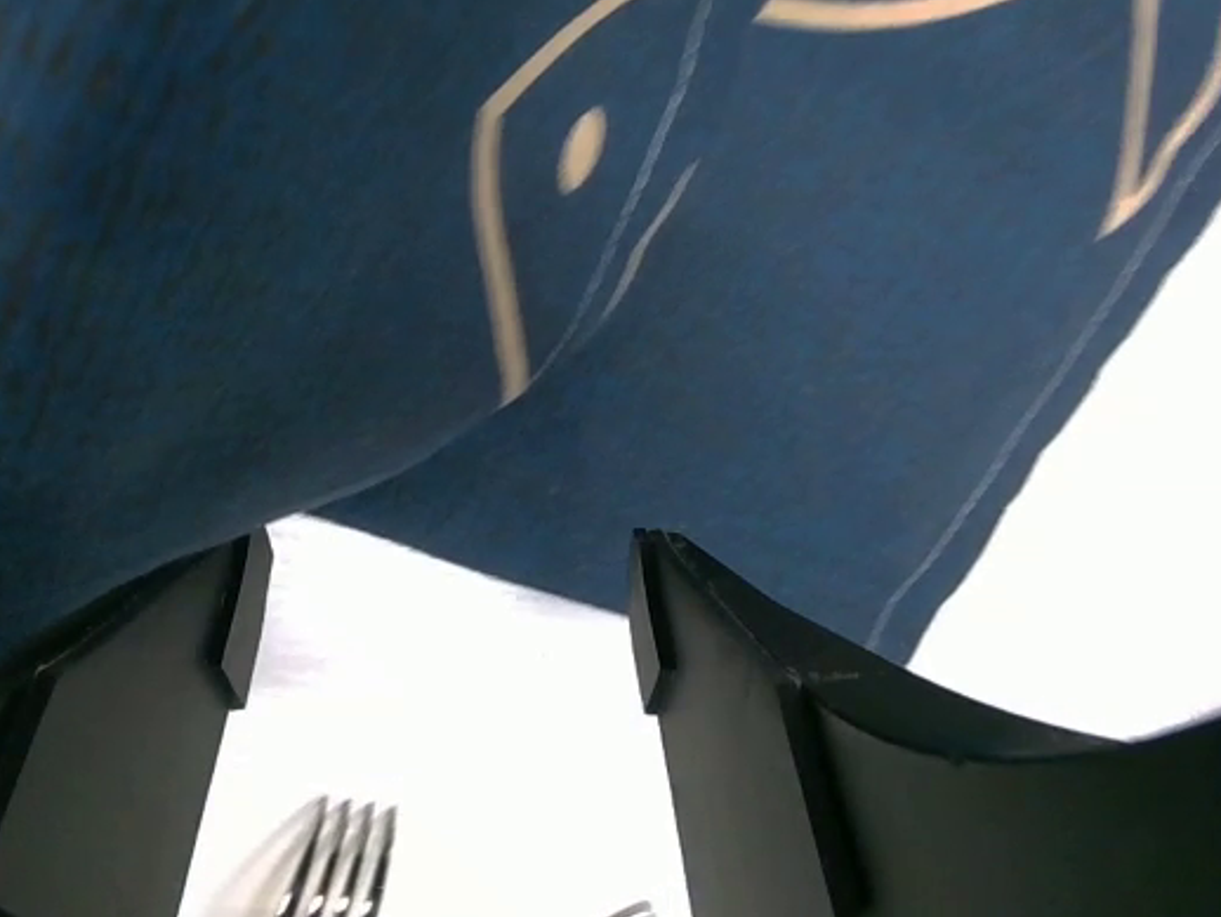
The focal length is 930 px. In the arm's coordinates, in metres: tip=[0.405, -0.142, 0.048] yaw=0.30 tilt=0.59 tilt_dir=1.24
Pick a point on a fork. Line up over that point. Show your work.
Fork: pixel (333, 894)
Where the gripper would land: (388, 468)
Offset right in the picture ~ -0.016 m
Offset up in the picture ~ -0.112 m
Picture right, in the arm's axes = (cos(yaw), sin(yaw)) = (cos(0.30), sin(0.30)) = (0.955, 0.296)
Picture up, in the arm's axes = (-sin(yaw), cos(yaw)) = (-0.296, 0.955)
Move = offset right * picture right + offset up * picture up = -0.016 * (0.955, 0.296) + (-0.112) * (-0.296, 0.955) = (0.018, -0.112) m
New position = tip + move = (0.405, -0.142) + (0.018, -0.112) = (0.423, -0.254) m
Length of the move = sqrt(0.018**2 + (-0.112)**2) = 0.113 m
Lined up before the move (within 0.02 m)? 0.113 >= 0.02, so no
